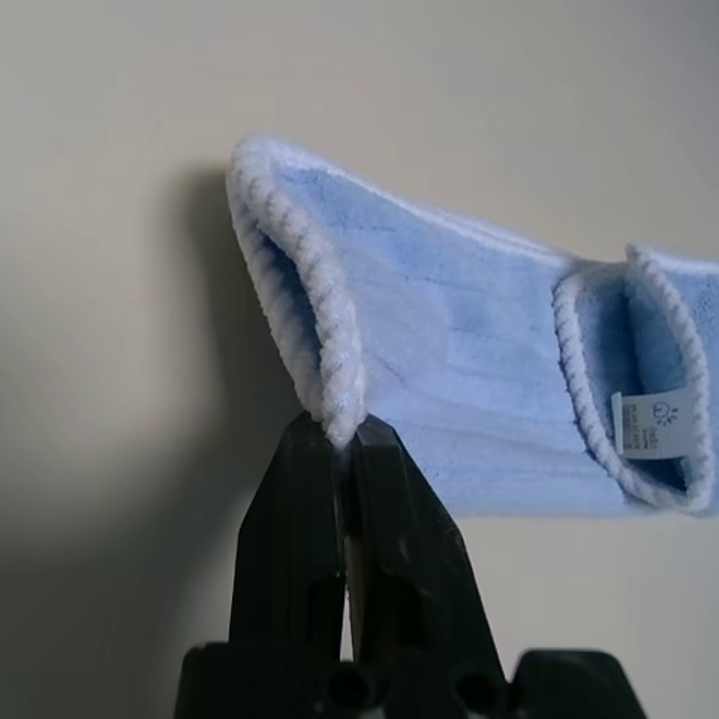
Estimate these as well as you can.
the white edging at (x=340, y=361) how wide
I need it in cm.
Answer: 1.8
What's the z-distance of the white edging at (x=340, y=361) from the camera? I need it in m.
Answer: 0.111
